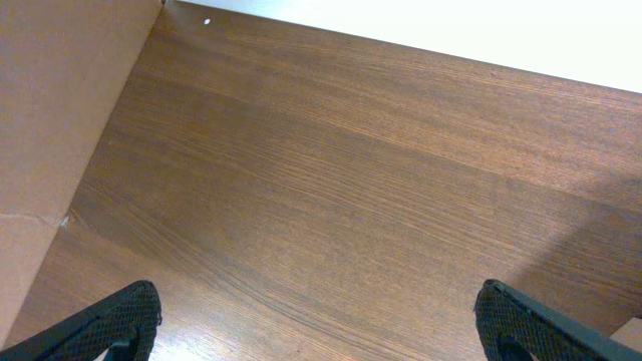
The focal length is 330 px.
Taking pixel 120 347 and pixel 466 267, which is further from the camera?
pixel 466 267

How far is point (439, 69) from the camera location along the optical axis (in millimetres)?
460

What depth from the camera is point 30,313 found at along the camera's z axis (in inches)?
20.24

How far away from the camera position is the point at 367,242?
0.431m

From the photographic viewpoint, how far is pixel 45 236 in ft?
1.715

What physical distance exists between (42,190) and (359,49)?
0.532 meters

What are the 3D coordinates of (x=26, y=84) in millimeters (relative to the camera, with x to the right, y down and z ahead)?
(-402, -131, 438)

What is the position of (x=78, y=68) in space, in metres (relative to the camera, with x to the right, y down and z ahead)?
(-0.373, -0.173, 0.494)

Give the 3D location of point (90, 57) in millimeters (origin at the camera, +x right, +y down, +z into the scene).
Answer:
(-363, -194, 505)

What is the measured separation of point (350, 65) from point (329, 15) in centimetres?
9.2

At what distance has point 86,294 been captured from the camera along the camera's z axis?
0.500 meters

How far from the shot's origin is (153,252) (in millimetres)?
491

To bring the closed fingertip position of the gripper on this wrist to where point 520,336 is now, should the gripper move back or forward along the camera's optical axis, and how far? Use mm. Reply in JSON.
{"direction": "back", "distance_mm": 20}

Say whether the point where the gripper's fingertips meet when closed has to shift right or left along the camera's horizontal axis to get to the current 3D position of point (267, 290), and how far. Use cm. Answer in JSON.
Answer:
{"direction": "left", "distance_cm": 7.4}

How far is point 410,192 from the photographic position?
17.03 inches

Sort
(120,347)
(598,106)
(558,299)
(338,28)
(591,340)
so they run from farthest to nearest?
(338,28) > (598,106) > (558,299) > (120,347) > (591,340)

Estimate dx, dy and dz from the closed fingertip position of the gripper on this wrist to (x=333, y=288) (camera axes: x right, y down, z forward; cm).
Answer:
(1.6, 10.7, 33.2)

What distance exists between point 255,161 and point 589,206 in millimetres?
437

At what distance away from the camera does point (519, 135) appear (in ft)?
1.379

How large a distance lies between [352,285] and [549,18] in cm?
43.2

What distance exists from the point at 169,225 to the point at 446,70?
1.535ft

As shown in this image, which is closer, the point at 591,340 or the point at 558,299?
the point at 591,340

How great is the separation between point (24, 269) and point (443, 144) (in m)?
0.665

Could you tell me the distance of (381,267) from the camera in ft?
1.379

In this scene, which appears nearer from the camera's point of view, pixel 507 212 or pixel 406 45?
pixel 507 212

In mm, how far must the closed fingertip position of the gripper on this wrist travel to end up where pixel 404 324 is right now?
353

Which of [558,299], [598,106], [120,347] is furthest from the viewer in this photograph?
[598,106]
